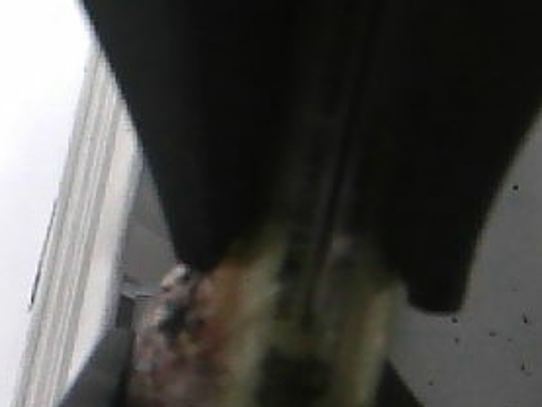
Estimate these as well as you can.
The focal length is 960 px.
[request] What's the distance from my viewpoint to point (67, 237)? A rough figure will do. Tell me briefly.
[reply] The camera is 24 centimeters from point (67, 237).
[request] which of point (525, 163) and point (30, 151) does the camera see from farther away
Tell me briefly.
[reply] It would be point (525, 163).
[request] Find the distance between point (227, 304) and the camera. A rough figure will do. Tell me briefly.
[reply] Somewhere near 9 centimeters.
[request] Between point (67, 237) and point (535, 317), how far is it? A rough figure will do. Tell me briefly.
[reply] It comes to 87 centimeters.
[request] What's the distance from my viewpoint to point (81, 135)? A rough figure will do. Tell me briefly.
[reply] The depth is 25 centimeters.
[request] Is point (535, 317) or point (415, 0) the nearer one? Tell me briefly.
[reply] Point (415, 0) is nearer.
